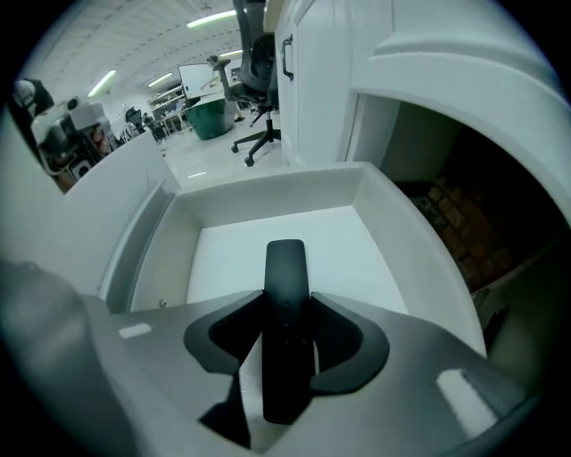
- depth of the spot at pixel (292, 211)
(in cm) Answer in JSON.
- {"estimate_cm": 16.0}
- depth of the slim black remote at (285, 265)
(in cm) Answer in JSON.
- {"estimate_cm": 11.6}
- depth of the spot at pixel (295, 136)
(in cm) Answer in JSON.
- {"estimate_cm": 35.8}
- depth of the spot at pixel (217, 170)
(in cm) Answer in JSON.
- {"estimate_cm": 89.6}
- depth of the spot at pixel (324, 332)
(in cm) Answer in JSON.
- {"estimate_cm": 8.5}
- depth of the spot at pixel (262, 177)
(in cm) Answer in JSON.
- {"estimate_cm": 13.1}
